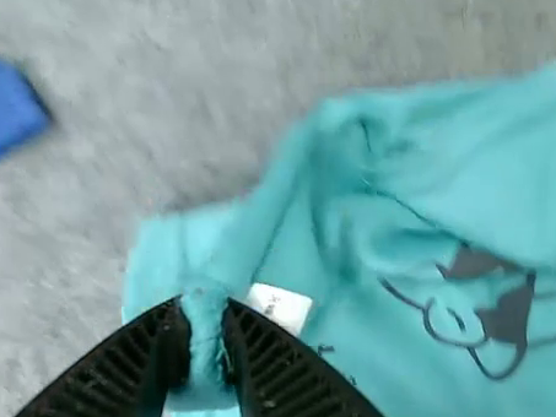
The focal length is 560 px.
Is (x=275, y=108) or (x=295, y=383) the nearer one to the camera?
(x=295, y=383)

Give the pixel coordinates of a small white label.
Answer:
[280, 303]

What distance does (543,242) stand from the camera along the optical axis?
0.697 feet

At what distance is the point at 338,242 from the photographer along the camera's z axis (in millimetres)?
214

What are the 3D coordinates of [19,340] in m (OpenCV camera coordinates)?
(-0.115, 0.059, 0.238)

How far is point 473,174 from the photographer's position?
215mm

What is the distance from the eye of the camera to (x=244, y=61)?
23.7cm

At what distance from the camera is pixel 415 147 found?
0.715 ft

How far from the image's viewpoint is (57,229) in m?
0.23

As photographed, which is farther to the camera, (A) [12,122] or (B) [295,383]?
(A) [12,122]

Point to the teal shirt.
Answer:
[460,241]

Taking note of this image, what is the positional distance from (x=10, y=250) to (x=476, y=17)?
0.22m

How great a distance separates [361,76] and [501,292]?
0.10 m

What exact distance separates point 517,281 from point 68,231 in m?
0.18

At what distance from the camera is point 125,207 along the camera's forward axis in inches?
9.33

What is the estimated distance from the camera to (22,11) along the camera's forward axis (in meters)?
0.23

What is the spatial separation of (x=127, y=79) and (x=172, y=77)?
0.02 metres

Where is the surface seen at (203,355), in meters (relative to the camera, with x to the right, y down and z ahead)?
(-0.016, 0.032, 0.119)
